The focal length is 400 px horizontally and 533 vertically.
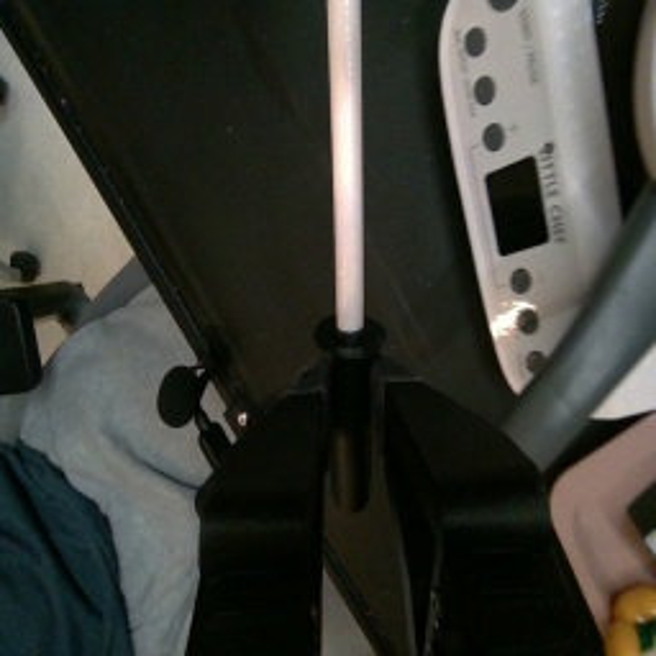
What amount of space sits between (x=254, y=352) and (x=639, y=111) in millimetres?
210

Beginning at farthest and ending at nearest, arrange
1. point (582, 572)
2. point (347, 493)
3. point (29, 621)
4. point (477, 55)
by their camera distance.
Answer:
point (29, 621), point (582, 572), point (477, 55), point (347, 493)

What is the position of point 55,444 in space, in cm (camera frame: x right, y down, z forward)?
(-30.8, 9.9, 44.6)

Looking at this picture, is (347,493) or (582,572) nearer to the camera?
(347,493)

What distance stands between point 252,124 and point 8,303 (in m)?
0.312

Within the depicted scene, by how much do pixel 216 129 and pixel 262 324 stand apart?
0.094 m

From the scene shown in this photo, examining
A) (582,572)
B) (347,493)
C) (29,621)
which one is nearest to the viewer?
(347,493)

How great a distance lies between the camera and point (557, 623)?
65mm

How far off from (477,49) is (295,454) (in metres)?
0.151

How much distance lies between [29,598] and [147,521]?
4.70 inches

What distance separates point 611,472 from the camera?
0.663 feet

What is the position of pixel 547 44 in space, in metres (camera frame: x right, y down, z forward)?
(0.084, -0.082, 0.154)

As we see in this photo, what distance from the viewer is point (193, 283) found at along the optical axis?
0.265 meters

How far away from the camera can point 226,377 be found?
270 millimetres

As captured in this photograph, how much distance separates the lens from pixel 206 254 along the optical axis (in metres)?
0.260

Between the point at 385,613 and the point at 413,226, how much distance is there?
0.192 metres

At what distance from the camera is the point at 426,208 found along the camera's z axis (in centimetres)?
21.2

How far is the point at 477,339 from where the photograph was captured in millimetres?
217

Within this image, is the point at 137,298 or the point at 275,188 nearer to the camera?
the point at 275,188

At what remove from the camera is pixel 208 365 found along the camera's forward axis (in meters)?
0.269

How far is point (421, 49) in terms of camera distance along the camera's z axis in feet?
0.650

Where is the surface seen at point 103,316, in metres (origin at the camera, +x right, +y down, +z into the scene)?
(-0.266, -0.009, 0.469)
